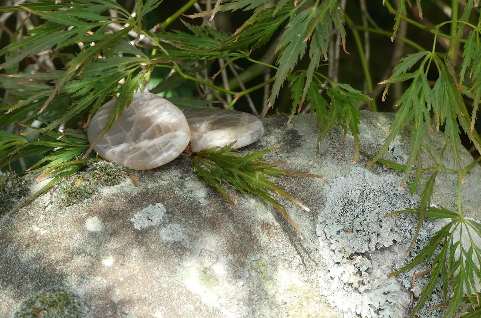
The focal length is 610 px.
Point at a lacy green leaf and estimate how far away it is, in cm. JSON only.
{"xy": [291, 48], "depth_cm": 38.7}
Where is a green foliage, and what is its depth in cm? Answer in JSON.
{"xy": [246, 175], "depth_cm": 38.1}
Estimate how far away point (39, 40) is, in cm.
39.6
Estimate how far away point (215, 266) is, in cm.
36.2
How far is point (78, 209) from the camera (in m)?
0.38
